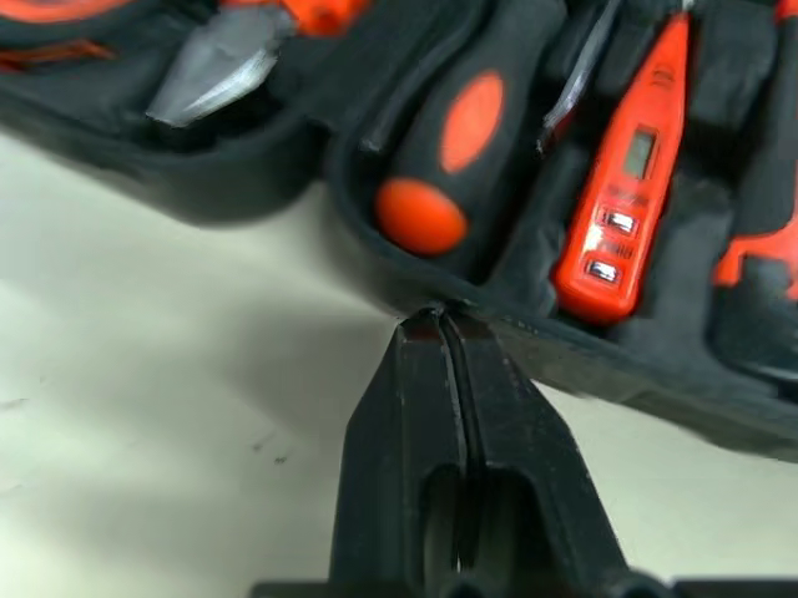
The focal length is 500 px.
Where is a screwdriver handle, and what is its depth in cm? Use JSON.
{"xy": [443, 162], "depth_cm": 10.5}
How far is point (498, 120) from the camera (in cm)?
11.1
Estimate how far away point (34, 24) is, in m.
0.12
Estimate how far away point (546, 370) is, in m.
0.11
